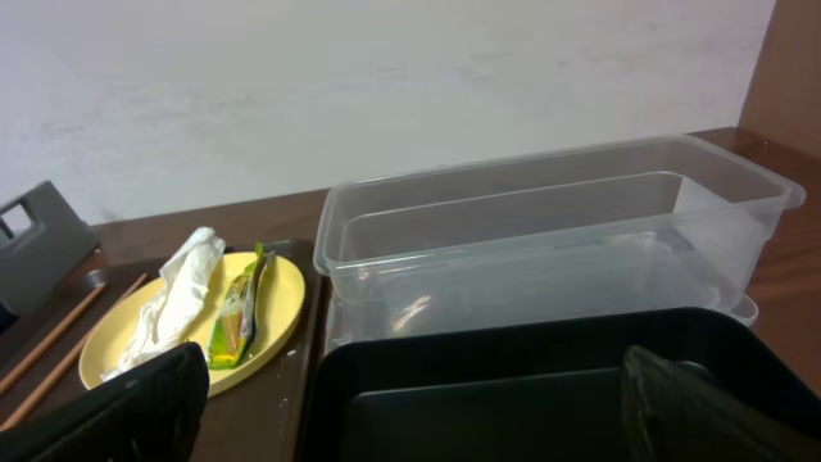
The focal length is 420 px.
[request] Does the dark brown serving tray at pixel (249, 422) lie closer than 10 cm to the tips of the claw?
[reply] no
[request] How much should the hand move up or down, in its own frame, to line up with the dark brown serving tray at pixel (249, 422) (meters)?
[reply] down by 0.168 m
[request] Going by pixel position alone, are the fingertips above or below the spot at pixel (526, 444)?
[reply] above
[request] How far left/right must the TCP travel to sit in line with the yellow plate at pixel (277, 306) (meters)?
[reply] left by 0.118 m
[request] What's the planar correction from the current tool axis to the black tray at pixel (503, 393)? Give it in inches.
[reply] right by 2.5 in and down by 5.6 in
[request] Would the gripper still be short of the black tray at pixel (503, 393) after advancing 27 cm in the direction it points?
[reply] no
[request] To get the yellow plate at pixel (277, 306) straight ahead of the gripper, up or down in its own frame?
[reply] down
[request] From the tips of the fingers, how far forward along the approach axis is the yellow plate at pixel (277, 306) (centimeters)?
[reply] around 23.9 cm
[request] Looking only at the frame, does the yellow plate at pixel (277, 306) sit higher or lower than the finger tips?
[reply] higher
